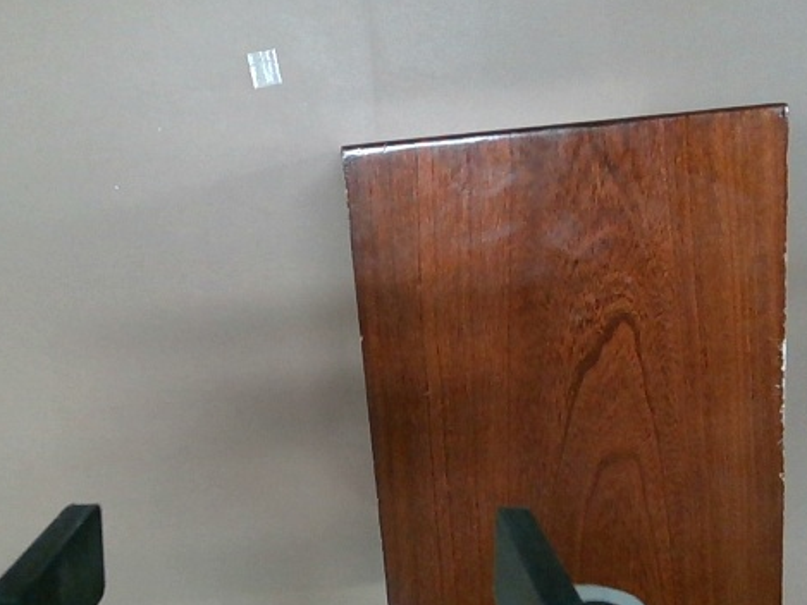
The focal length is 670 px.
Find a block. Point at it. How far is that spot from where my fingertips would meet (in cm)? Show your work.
Where the fingertips would meet: at (300, 523), depth ≈ 16.4 cm
Block: at (572, 282), depth ≈ 39.2 cm
Forward = object depth − fingertip depth = 39.2 − 16.4 = 22.8 cm
Right of the fingertips ≈ 14.5 cm
Down from the fingertips ≈ -5.6 cm
Straight-line distance = √(forward² + right² + down²) = √(22.8² + 14.5² + (-5.6)²) = 27.6 cm
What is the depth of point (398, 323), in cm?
39.5
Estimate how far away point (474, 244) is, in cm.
38.8
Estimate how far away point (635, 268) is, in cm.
39.1
